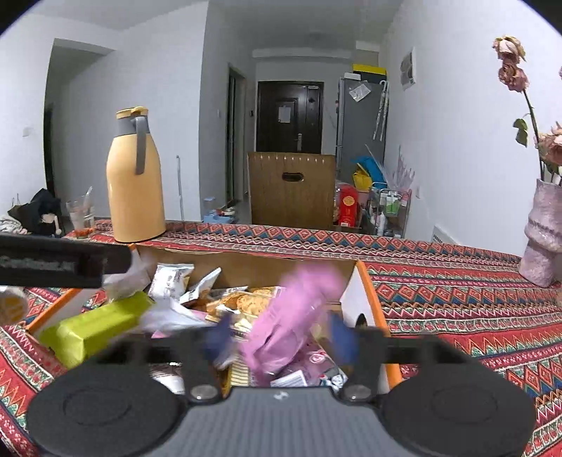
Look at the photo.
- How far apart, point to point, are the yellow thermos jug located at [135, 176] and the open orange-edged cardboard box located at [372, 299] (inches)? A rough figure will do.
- 20 inches
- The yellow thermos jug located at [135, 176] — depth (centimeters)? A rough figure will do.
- 49 centimeters
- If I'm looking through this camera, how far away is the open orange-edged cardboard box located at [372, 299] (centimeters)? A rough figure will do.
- 24 centimeters
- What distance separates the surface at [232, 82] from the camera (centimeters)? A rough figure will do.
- 314 centimeters
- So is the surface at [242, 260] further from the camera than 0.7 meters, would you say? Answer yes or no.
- no
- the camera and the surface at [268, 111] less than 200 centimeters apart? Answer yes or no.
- no
